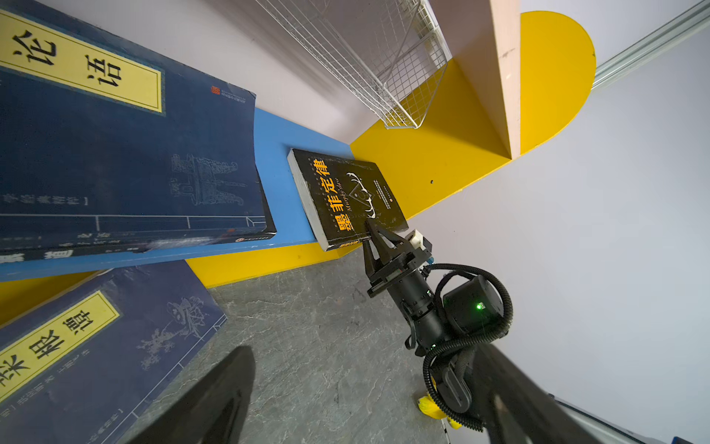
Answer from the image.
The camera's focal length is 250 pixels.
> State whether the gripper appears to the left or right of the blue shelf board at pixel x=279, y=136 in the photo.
right
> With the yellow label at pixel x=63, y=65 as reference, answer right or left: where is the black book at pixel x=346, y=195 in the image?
right
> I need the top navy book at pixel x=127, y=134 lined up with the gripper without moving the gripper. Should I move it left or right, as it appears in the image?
right
